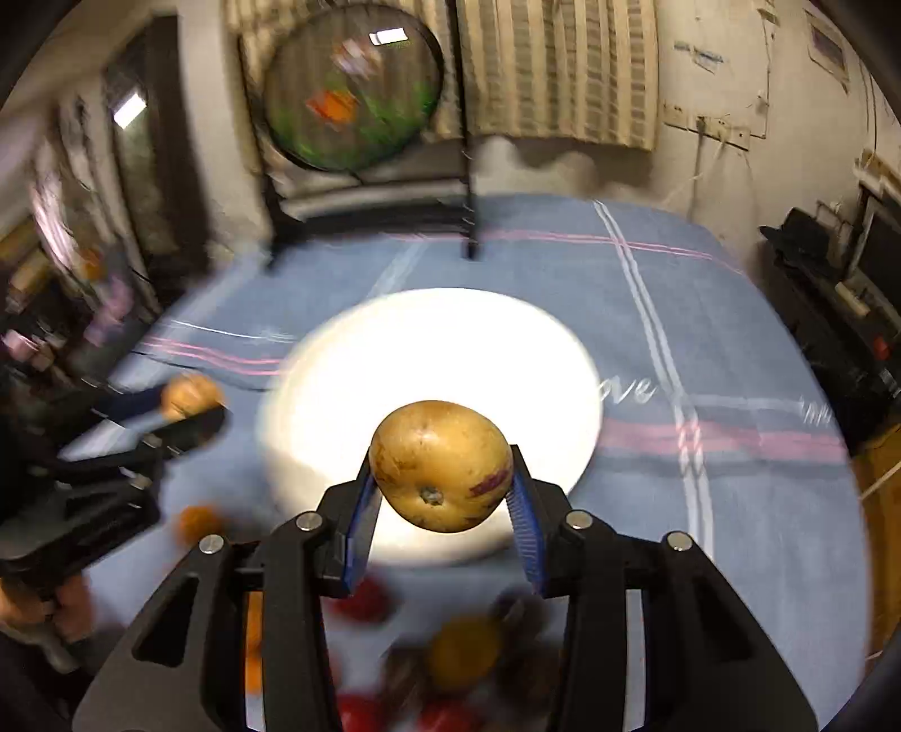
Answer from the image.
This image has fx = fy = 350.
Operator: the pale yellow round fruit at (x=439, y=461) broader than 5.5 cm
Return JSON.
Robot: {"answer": false}
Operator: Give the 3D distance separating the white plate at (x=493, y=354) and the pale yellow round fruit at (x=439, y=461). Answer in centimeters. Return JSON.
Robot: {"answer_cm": 22.5}
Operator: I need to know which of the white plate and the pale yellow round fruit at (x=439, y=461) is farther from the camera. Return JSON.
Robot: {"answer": "white plate"}
